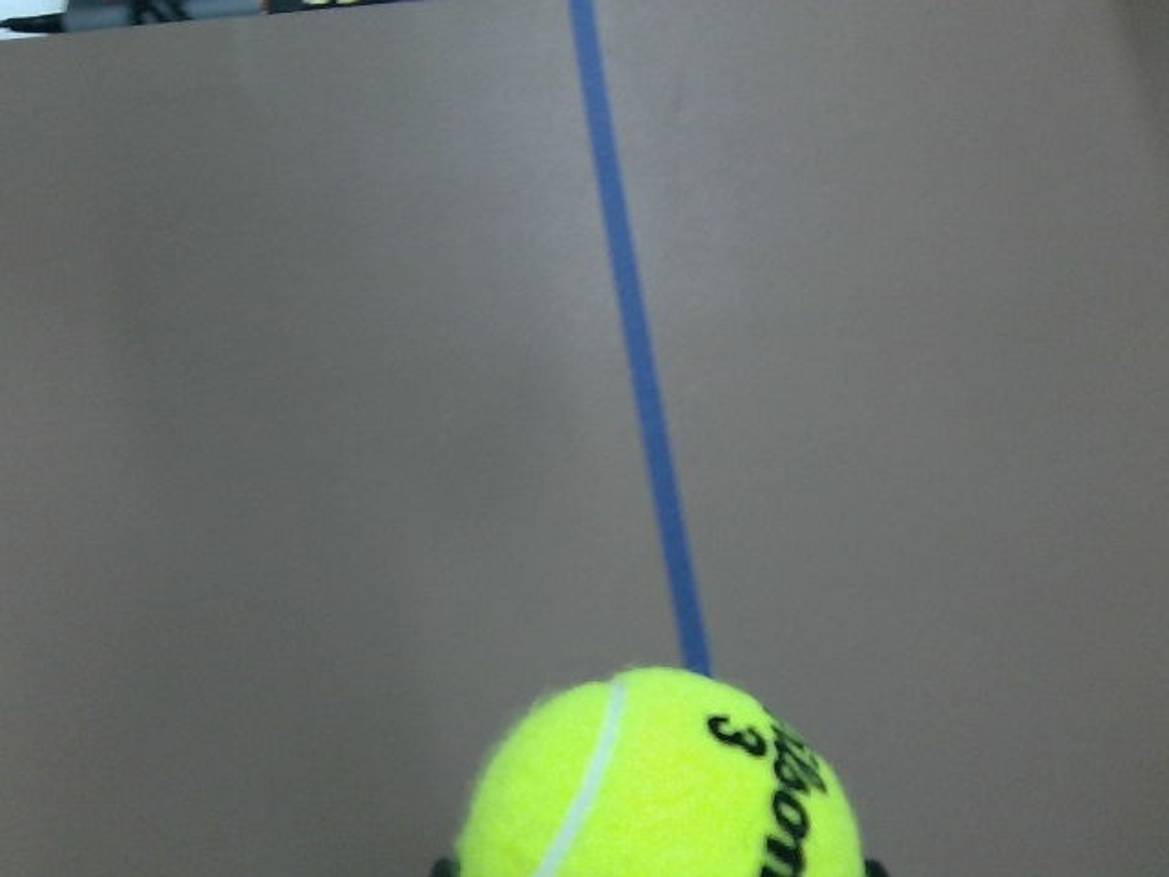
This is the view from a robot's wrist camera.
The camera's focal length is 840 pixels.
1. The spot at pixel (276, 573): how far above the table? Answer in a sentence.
Its height is 0.0 centimetres.
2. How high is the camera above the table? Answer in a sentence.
The camera is at 32.3 centimetres.
